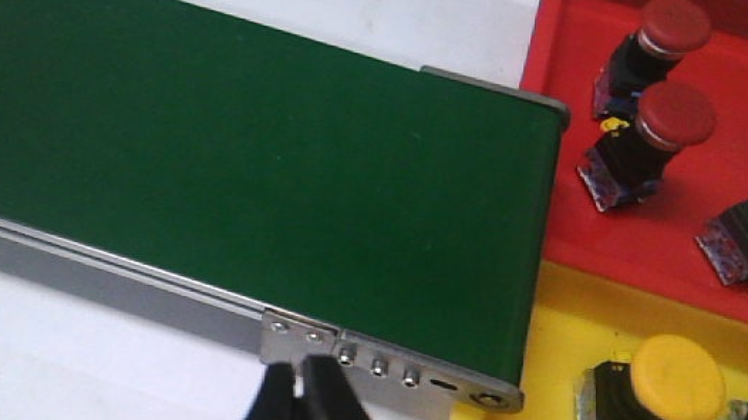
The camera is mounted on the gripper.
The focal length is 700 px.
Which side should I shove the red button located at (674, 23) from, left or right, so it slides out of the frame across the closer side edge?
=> left
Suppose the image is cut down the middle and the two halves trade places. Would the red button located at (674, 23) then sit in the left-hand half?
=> yes
